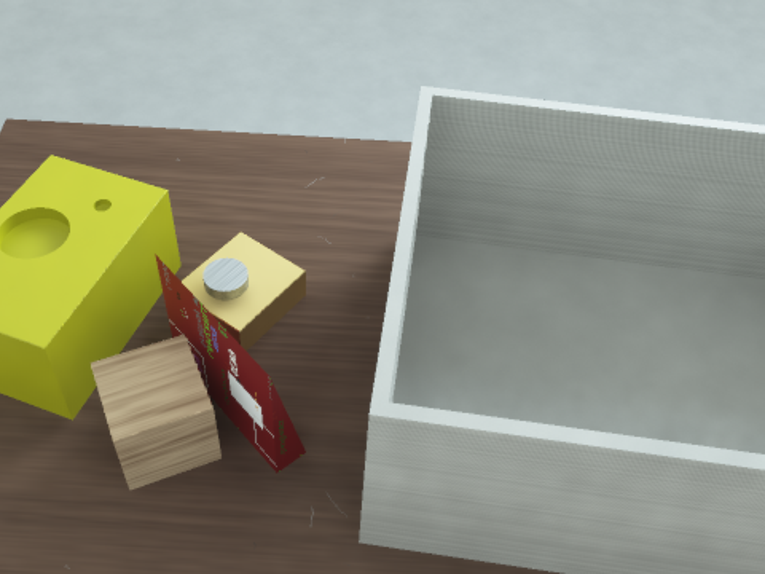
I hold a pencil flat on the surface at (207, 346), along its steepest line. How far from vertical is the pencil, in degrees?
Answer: approx. 0°
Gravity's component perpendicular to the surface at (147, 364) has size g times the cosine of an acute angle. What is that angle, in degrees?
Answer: approx. 0°
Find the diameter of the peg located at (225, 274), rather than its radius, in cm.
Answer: approx. 2.7 centimeters
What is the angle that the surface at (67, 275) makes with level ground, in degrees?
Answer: approx. 0°
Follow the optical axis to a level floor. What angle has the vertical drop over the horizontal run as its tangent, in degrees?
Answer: approx. 49°
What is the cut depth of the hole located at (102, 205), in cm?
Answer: approx. 0.4 centimeters
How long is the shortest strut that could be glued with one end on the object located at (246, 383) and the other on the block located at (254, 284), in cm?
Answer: approx. 0.6 centimeters
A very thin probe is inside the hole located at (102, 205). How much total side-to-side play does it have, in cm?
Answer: approx. 1.0 centimeters
